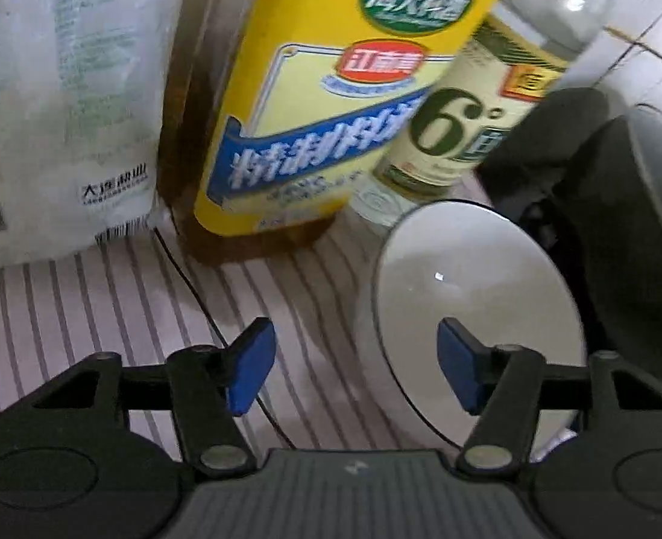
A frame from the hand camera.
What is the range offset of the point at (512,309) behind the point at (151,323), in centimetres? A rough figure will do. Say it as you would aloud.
four centimetres
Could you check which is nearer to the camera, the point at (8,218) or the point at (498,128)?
the point at (8,218)
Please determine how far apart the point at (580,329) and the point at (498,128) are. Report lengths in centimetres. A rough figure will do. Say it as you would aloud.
eleven centimetres
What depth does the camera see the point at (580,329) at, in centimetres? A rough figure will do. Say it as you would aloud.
twenty centimetres
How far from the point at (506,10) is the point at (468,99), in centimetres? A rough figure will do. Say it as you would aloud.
four centimetres
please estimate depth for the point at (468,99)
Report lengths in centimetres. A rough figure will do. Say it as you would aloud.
seventeen centimetres
